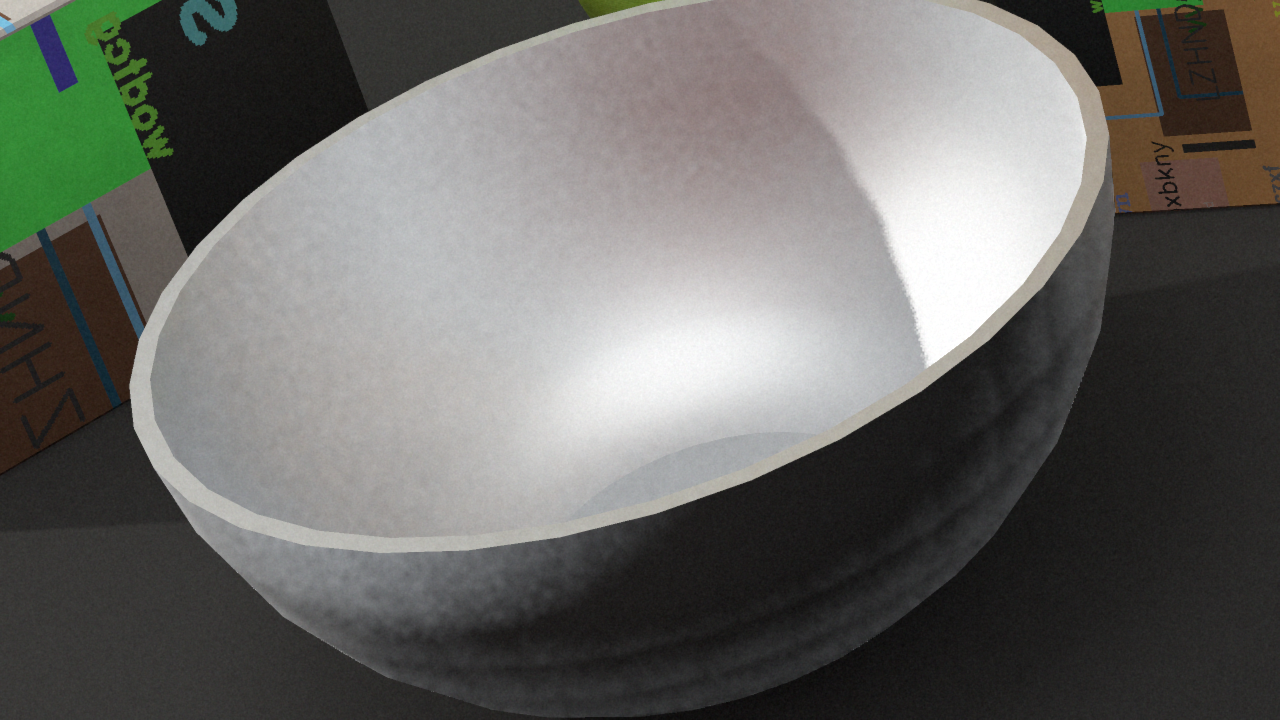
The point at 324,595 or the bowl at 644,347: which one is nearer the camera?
The point at 324,595.
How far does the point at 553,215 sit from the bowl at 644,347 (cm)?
2.5 cm.
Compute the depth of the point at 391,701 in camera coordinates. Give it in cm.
52.5 cm.
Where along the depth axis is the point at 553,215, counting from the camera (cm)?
56.4 cm.
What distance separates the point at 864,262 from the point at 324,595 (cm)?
12.1 cm.
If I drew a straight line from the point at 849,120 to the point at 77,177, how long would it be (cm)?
13.3 cm.
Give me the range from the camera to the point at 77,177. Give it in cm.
60.1 cm.
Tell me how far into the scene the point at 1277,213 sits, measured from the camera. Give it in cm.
56.5 cm.
